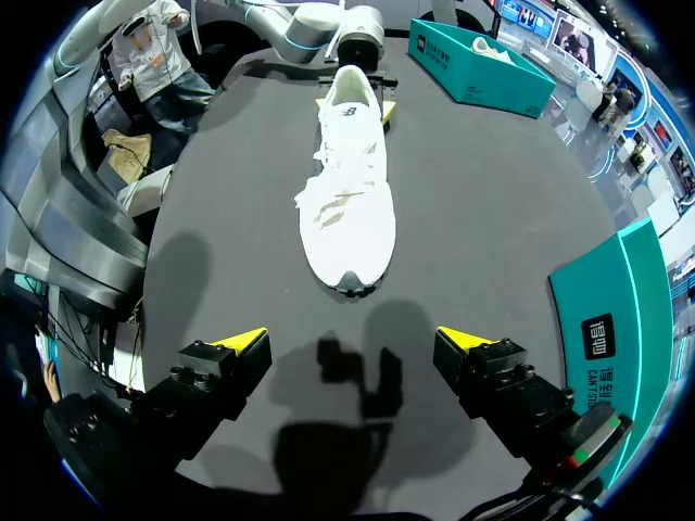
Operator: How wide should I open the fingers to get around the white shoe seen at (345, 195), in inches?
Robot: ~3.4 inches
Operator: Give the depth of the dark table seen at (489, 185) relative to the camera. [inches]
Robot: ~12.1 inches
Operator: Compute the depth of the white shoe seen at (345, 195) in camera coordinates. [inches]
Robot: ~8.6 inches
